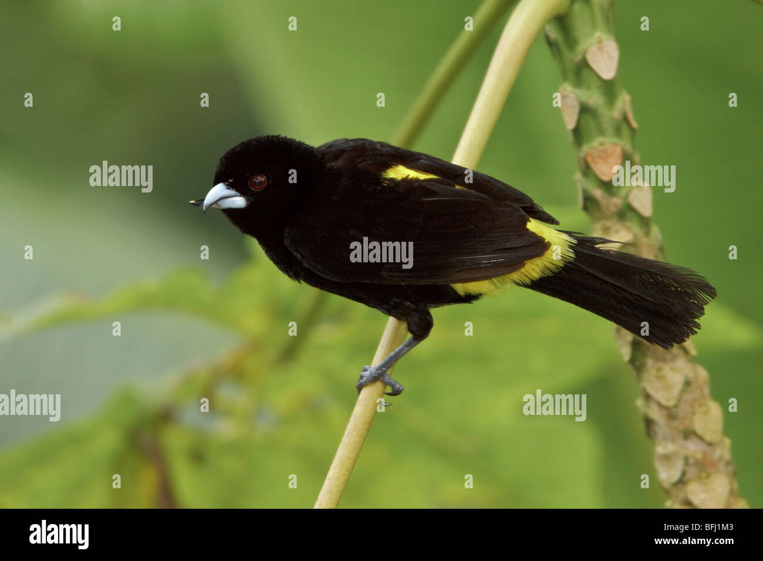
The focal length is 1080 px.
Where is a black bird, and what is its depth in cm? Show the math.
Location: (431, 239)
Endpoints: (213, 182), (702, 307)
Span in pixels = sqrt((702 - 213)^2 + (307 - 182)^2) = 505 px
Actual span: about 16.8 cm
Distance = focal length * actual span / span in pixels = 1080 * 16.8 / 505 = 35.9 cm
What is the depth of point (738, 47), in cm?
44.2
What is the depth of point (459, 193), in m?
0.357
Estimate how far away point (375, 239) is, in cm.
35.7
